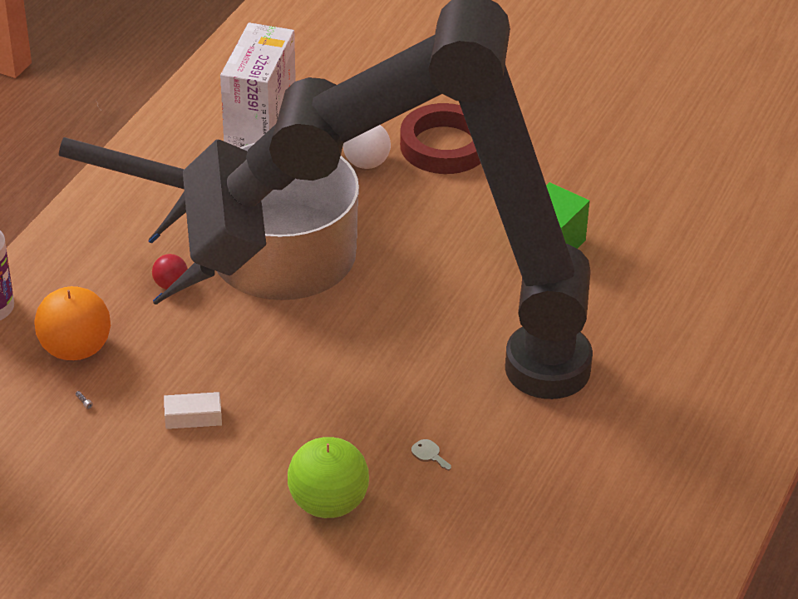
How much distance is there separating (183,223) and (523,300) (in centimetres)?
47.9

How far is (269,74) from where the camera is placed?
232.7 centimetres

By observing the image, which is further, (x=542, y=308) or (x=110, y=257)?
(x=110, y=257)

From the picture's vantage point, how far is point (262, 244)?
6.765 ft

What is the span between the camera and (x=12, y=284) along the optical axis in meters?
2.289

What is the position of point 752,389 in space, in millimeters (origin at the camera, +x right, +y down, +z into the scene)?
(376, 96, 2185)

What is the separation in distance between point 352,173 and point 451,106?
260 millimetres

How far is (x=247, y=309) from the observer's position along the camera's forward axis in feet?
7.430

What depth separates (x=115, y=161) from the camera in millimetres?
2278

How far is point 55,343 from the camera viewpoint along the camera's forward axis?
2.158 metres

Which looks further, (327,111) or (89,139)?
(89,139)

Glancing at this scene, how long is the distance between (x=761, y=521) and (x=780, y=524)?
81.7cm

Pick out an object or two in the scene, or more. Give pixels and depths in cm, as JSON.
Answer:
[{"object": "block", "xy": [193, 410], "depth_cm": 211.9}]

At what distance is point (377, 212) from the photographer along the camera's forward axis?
239.1cm

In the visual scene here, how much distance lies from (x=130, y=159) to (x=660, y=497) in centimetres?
69.7

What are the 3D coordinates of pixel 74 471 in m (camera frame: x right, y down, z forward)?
(-0.329, 0.174, 2.083)

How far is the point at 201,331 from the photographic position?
2.238 m
